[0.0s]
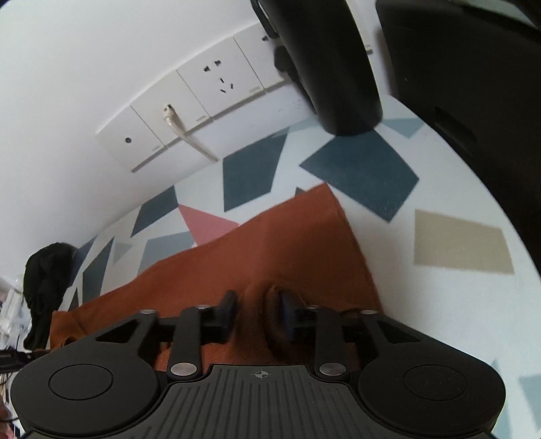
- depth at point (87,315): 26.1 cm
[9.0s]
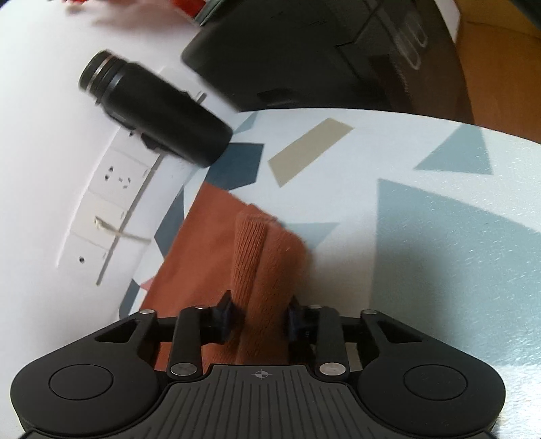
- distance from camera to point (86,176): 36.4 cm
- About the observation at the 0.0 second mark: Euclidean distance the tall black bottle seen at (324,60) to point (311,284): 21.9 cm
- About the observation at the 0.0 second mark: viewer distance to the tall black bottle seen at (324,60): 20.9 cm
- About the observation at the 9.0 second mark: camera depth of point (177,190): 45.9 cm
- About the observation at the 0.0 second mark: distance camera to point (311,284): 16.2 cm
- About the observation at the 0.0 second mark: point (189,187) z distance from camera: 38.1 cm
